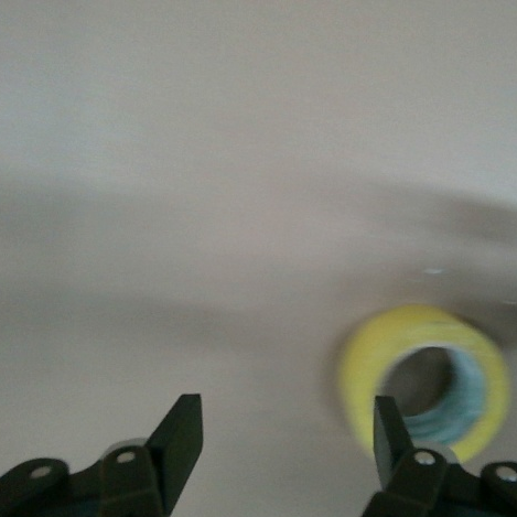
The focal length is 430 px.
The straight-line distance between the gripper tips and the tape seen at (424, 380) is 0.189 m.
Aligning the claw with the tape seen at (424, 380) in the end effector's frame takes 0.095 m to the right and 0.037 m down.
